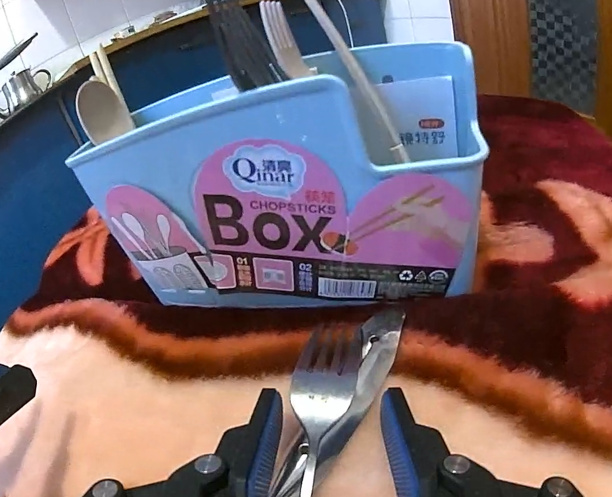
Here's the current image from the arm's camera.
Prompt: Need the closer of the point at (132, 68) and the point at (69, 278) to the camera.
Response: the point at (69, 278)

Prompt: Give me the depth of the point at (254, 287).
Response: 0.168 m

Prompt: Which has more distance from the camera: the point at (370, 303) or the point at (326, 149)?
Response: the point at (370, 303)

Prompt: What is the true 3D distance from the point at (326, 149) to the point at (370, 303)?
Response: 0.079 m

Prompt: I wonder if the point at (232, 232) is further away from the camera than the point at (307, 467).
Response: yes

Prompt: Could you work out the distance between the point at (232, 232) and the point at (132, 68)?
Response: 0.690 m

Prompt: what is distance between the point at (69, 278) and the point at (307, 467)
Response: 0.286 m

